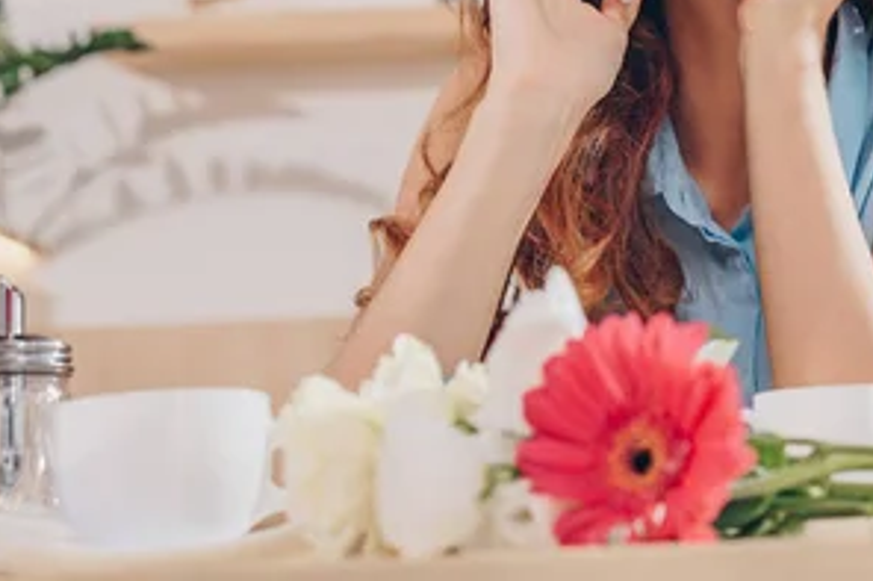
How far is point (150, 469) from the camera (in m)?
0.841
